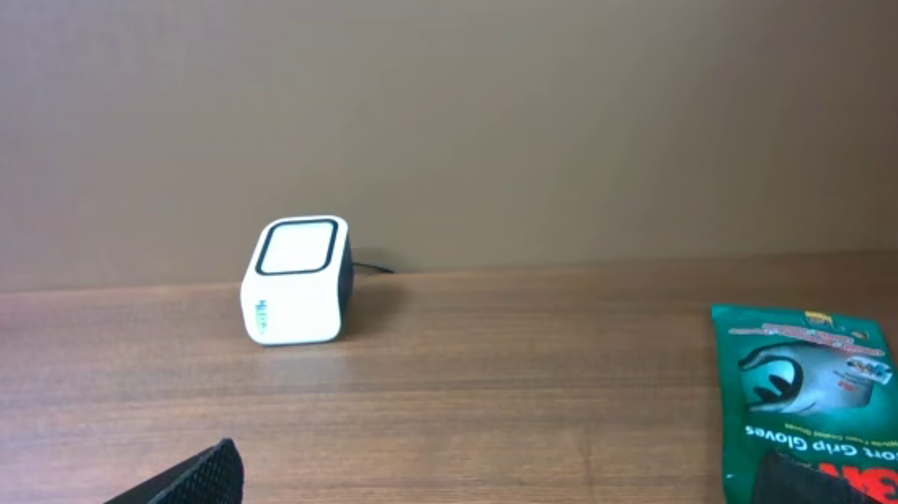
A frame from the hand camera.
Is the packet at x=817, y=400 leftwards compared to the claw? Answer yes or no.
no
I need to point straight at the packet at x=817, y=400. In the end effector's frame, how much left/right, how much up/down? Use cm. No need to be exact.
Shift 22 centimeters right and 16 centimeters down.
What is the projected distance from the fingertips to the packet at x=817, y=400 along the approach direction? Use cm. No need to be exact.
Estimated 23 centimeters.
